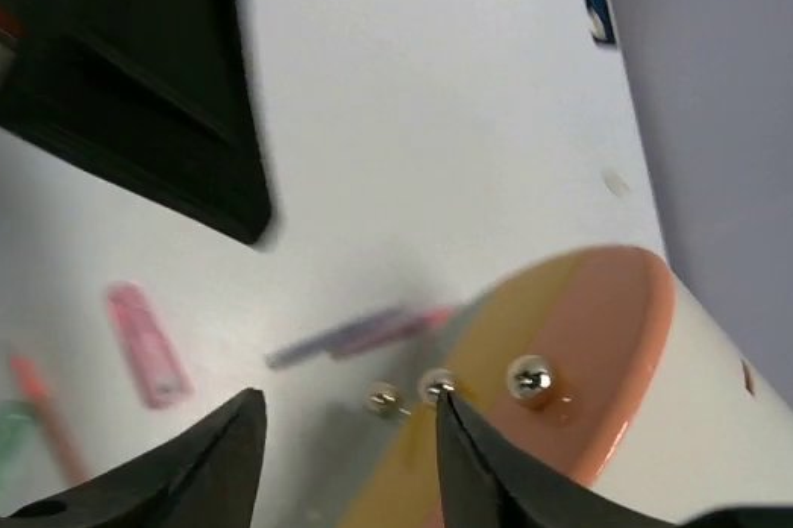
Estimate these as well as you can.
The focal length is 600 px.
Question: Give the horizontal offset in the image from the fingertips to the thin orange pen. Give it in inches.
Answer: Maybe 8.0 inches to the left.

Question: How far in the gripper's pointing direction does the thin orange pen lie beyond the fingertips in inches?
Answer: It's 4.8 inches.

